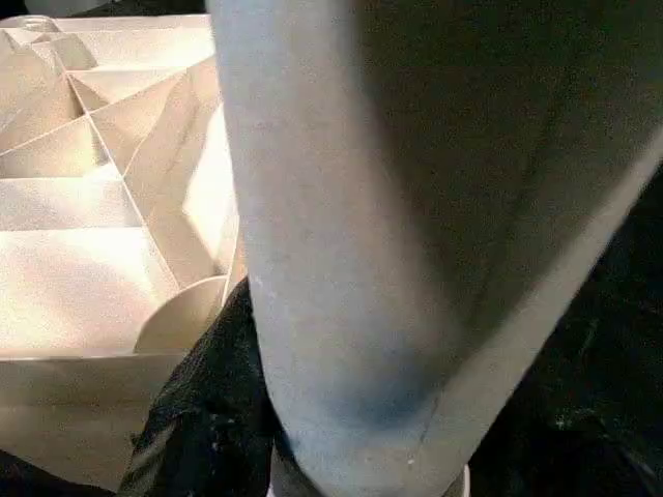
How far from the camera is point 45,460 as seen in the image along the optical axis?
22.7 cm

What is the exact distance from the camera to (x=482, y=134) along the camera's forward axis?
0.039m

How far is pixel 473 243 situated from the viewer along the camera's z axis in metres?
0.045

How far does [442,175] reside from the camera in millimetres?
41

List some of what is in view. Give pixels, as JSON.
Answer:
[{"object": "leg", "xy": [395, 259]}]

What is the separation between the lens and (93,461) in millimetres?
227

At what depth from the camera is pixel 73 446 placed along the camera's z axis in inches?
9.16

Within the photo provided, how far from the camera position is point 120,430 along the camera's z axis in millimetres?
239

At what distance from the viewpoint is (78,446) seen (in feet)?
0.763
